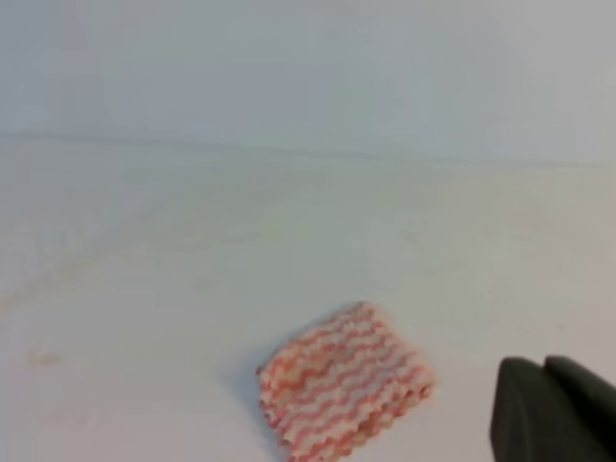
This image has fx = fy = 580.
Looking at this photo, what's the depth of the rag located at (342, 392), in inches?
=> 15.1 in
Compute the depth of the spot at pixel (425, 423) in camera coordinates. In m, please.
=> 0.368 m
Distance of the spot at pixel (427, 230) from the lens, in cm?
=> 50.0 cm
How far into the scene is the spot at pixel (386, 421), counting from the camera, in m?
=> 0.369 m
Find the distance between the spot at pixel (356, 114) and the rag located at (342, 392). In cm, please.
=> 28.3 cm
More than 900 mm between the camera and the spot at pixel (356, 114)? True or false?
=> false
